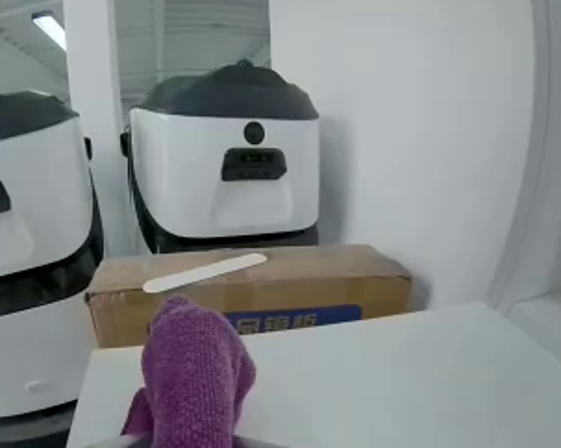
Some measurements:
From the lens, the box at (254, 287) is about 44.6 centimetres away.
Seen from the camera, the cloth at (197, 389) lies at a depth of 7.0 centimetres.
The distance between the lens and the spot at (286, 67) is 129.1 centimetres.
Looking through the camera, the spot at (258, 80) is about 68.3 centimetres away.
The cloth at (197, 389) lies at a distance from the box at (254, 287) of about 38.0 centimetres.
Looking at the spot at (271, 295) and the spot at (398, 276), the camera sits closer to the spot at (271, 295).
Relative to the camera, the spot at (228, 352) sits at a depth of 9.0 centimetres.
